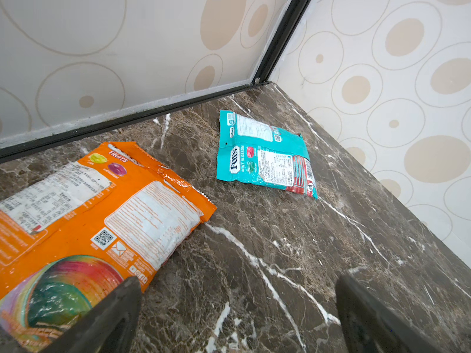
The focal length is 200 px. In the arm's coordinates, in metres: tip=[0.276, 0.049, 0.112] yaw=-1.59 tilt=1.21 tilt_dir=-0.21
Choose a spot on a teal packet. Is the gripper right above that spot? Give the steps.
Teal packet: at (263, 153)
Where the gripper would land: (182, 316)
Error right in the image ≈ 0.081 m
Error up in the image ≈ 0.194 m
Image right, in the arm's axes = (cos(yaw), sin(yaw)) = (cos(-1.59), sin(-1.59)) = (-0.019, -1.000)
Image up, in the arm's axes = (-sin(yaw), cos(yaw)) = (1.000, -0.019)
Move = error right × image right + error up × image up = 0.081 × (-0.019, -1.000) + 0.194 × (1.000, -0.019) = (0.192, -0.085) m
Goal = tip + move = (0.276, 0.049) + (0.192, -0.085) = (0.468, -0.036) m
Distance to move = √(0.192² + (-0.085)²) = 0.210 m
Lined up (within 0.02 m)? 0.210 ≥ 0.02, so no
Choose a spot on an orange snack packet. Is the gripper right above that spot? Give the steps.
Orange snack packet: at (80, 219)
Where the gripper would land: (182, 316)
Error right in the image ≈ -0.092 m
Error up in the image ≈ 0.048 m
Image right, in the arm's axes = (cos(yaw), sin(yaw)) = (cos(-1.59), sin(-1.59)) = (-0.019, -1.000)
Image up, in the arm's axes = (-sin(yaw), cos(yaw)) = (1.000, -0.019)
Move = error right × image right + error up × image up = -0.092 × (-0.019, -1.000) + 0.048 × (1.000, -0.019) = (0.050, 0.091) m
Goal = tip + move = (0.276, 0.049) + (0.050, 0.091) = (0.326, 0.140) m
Distance to move = √(0.050² + 0.091²) = 0.104 m
Lined up (within 0.02 m)? 0.104 ≥ 0.02, so no
